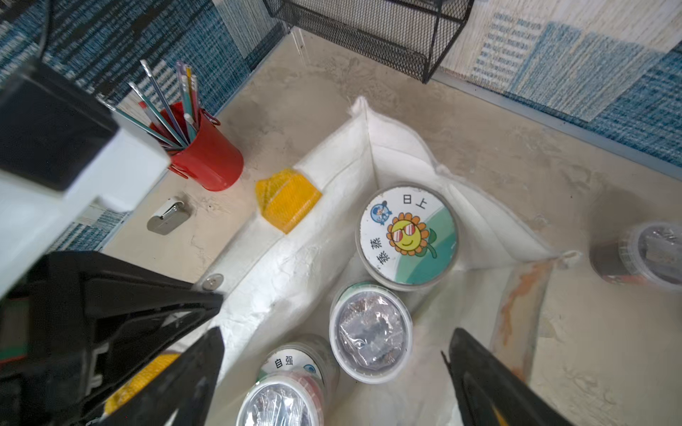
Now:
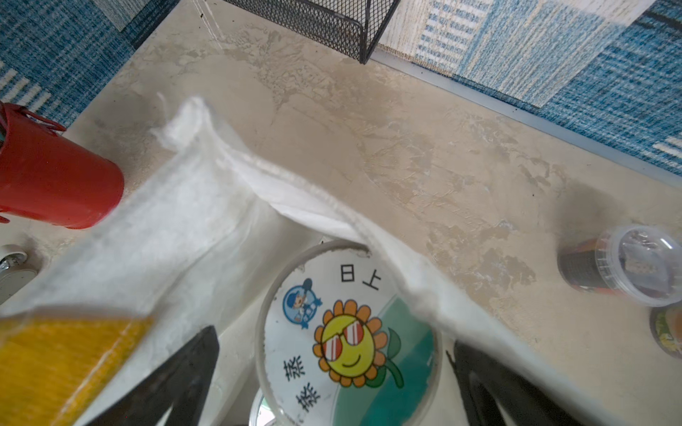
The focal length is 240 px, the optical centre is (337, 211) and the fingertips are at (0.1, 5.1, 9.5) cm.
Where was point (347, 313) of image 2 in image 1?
[406, 219]
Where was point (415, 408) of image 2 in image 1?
[442, 269]
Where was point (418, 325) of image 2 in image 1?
[448, 228]
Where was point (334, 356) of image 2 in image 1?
[398, 239]
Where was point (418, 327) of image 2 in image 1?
[448, 229]
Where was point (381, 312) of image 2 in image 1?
[426, 220]
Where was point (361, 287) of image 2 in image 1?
[414, 207]
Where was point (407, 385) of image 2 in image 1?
[439, 257]
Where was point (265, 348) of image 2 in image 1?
[360, 233]
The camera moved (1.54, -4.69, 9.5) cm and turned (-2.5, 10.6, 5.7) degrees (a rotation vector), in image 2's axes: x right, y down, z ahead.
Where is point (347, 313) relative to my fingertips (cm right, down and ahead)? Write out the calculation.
Same point in image 1: (406, 219)
Lens distortion: small
With the camera's turn undone = (406, 219) rotated by (2.5, -10.6, -5.7) degrees = (360, 204)
Parallax in y = 204 - 313 = -109 px
Pixels from centre = 204 - 211 = -7 px
Depth = (focal length * move down - pixels from centre * move ahead) / parallax = (240 * (-4.69) - (-7) * 9.5) / (-109) = (-1125.6 - (-66.5)) / (-109) = -1059.1 / (-109) = 9.7 cm
Right of the camera: about 0.4 cm
Down from the camera: about 3.9 cm
Offset = (right, down, depth) - fingertips = (0.4, 3.9, 9.7) - (0.1, 5.1, 9.5) = (0.3, -1.2, 0.2) cm
Between the fingers? maybe
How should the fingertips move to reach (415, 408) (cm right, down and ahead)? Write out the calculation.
Same point in image 1: (442, 269)
Lens distortion: small
With the camera's turn undone = (442, 269) rotated by (2.5, -10.6, -5.7) degrees = (396, 247)
Parallax in y = 247 - 408 = -161 px
Pixels from centre = 247 - 211 = 36 px
Depth = (focal length * move down - pixels from centre * move ahead) / parallax = (240 * (-4.69) - 36 * 9.5) / (-161) = (-1125.6 - 342) / (-161) = -1467.6 / (-161) = 9.1 cm
Right of the camera: about 3.0 cm
Down from the camera: about 7.0 cm
Offset = (right, down, depth) - fingertips = (3.0, 7.0, 9.1) - (0.1, 5.1, 9.5) = (2.9, 1.9, -0.4) cm
Between the fingers? maybe
